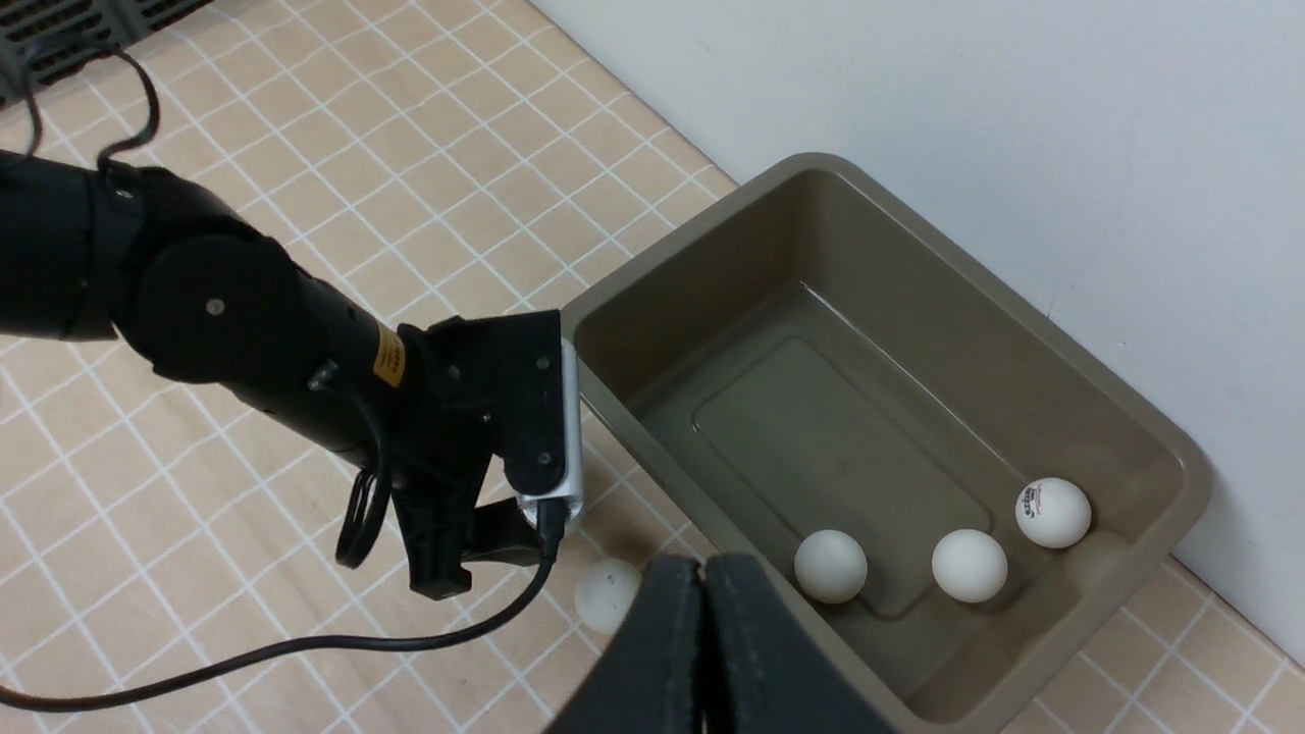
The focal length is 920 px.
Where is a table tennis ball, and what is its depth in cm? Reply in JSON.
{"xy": [1053, 511], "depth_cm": 52.1}
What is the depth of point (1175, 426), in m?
0.489
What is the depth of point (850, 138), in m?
0.562
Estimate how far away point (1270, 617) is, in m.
0.517
